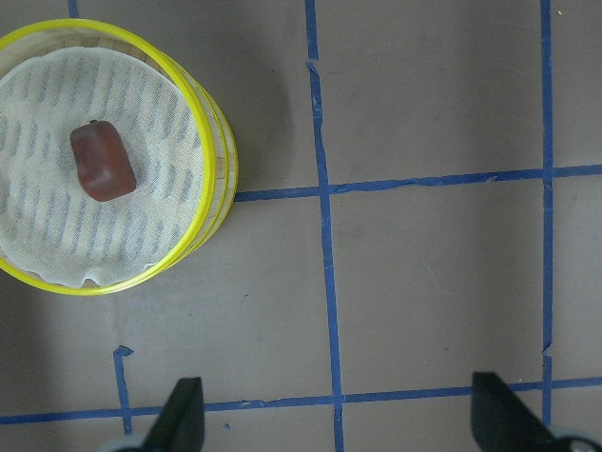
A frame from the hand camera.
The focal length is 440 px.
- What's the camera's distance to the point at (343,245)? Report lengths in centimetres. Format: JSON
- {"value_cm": 47.7}
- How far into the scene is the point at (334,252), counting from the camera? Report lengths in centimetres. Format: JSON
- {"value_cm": 47.9}
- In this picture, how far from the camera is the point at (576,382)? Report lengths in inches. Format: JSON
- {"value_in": 19.4}
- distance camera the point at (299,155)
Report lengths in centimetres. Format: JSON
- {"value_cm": 46.5}
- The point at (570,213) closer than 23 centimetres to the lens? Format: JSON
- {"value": false}
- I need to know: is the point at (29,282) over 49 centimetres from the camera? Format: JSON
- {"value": false}
